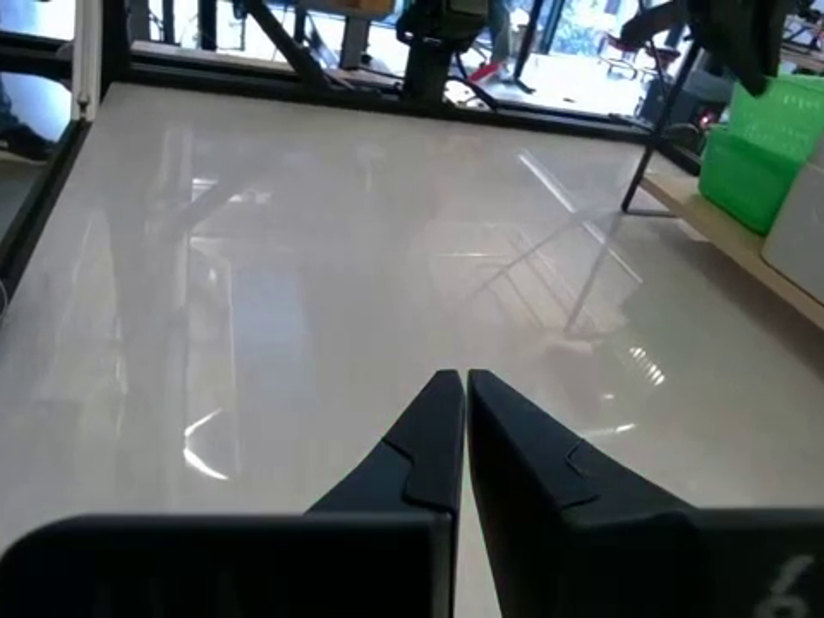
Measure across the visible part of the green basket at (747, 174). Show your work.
Physical span ~ 6.2 cm
Opposite edges: (726, 210), (756, 147)
Apparent span = sqrt((756 - 726)**2 + (210 - 147)**2) = 70 px
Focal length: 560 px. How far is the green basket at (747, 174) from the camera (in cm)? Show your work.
Distance = focal length * physical span / apparent span = 560 * 6.2 / 70 = 49.6 cm
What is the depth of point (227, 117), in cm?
58.6
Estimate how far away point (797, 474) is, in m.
0.327
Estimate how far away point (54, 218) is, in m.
0.379
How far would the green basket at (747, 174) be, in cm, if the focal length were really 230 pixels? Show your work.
Distance = focal length * physical span / apparent span = 230 * 6.2 / 70 = 20.4 cm
